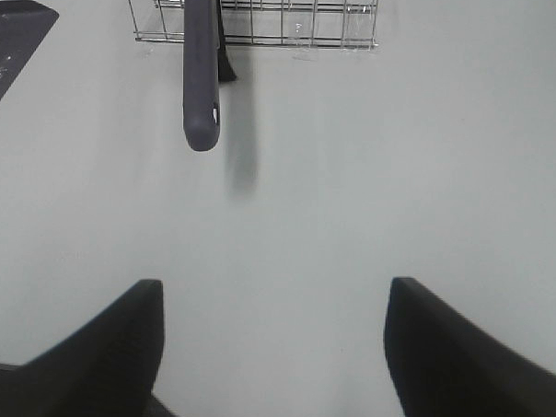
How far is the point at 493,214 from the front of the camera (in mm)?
412

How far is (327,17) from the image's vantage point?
606 millimetres

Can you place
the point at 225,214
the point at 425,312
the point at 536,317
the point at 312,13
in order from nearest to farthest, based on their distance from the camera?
1. the point at 425,312
2. the point at 536,317
3. the point at 225,214
4. the point at 312,13

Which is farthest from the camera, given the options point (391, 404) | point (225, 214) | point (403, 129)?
point (403, 129)

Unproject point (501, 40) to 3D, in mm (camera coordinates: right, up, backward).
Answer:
(273, 205, -564)

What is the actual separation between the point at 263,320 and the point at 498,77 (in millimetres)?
388

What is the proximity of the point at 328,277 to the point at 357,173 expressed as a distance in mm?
117

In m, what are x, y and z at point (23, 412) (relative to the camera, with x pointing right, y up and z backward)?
(-0.037, -0.029, -0.068)

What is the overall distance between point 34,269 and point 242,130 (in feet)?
0.76

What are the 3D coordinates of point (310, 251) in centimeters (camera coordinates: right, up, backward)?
(2.8, -3.7, -39.1)

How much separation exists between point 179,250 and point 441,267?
0.22 metres

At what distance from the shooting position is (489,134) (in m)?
0.47

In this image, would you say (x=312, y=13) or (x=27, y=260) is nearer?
(x=27, y=260)

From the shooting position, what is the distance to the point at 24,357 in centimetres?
34.3

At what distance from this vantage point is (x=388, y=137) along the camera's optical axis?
0.47 meters

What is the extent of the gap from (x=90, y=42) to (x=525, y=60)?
52.8cm

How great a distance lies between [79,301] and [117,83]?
27.3cm

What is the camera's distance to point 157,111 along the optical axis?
1.638ft

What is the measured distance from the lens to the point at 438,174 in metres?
0.44

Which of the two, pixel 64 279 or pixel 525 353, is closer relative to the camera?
pixel 525 353

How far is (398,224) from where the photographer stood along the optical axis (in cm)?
40.7

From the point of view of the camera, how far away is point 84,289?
0.37 metres

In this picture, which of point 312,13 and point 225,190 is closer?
point 225,190
